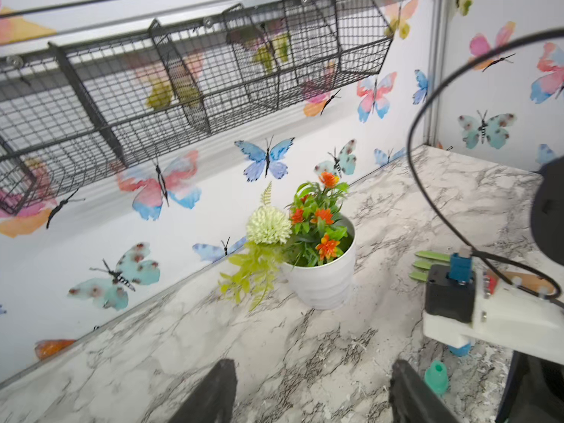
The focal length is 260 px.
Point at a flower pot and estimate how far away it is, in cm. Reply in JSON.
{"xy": [321, 284], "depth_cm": 36.5}
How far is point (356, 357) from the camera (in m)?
0.35
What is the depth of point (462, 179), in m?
0.63
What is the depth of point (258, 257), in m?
0.33
